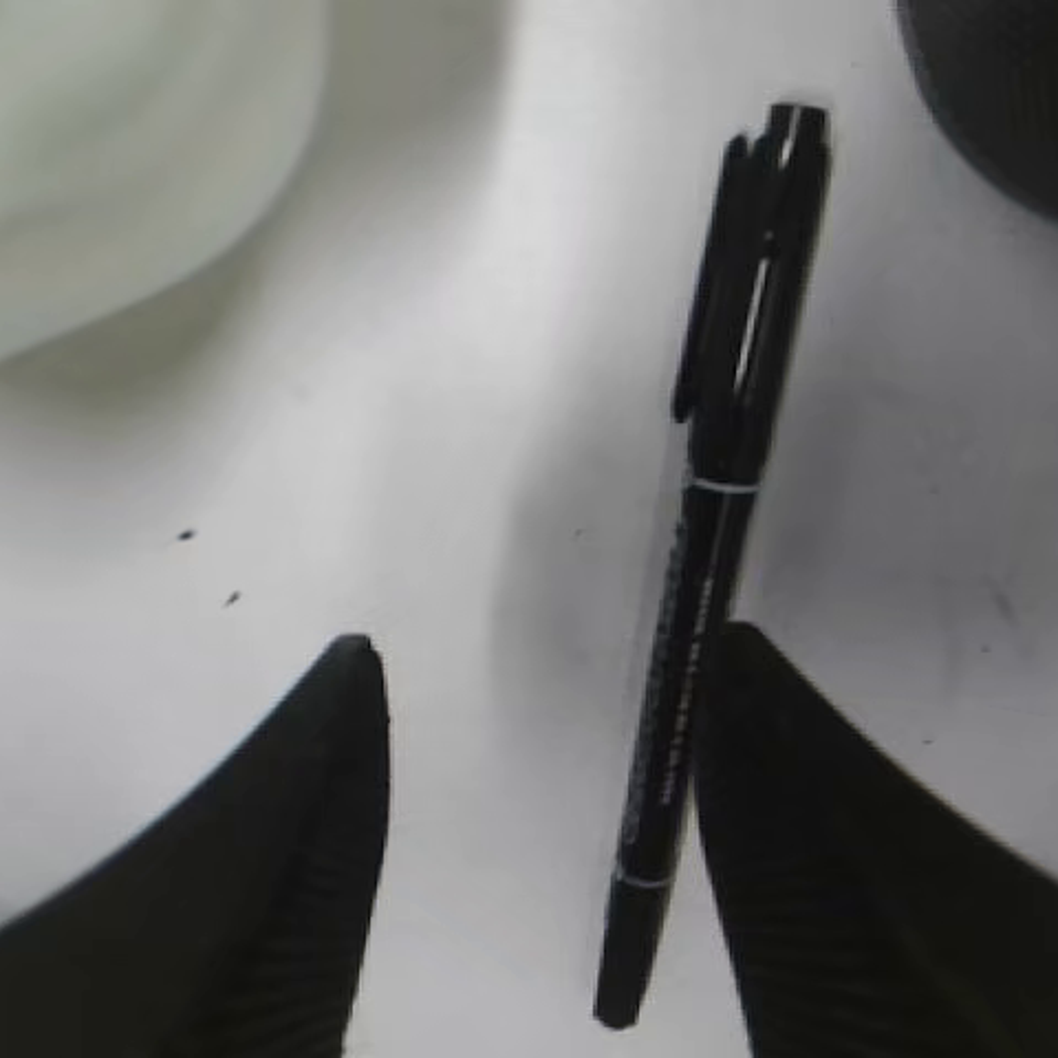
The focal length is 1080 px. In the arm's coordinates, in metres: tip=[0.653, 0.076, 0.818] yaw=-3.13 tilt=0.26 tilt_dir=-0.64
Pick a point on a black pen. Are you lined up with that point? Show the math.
Black pen: at (774, 181)
Going straight down, the gripper lands at: (599, 580)
Error right in the image ≈ 0.023 m
Error up in the image ≈ 0.058 m
Image right, in the arm's axes = (cos(yaw), sin(yaw)) = (cos(-3.13), sin(-3.13)) = (-1.000, -0.012)
Image up, in the arm's axes = (-sin(yaw), cos(yaw)) = (0.012, -1.000)
Move = error right × image right + error up × image up = 0.023 × (-1.000, -0.012) + 0.058 × (0.012, -1.000) = (-0.022, -0.058) m
Goal = tip + move = (0.653, 0.076) + (-0.022, -0.058) = (0.631, 0.018) m
Length of the move = √((-0.022)² + (-0.058)²) = 0.062 m
Lined up (within 0.02 m)? 0.062 ≥ 0.02, so no
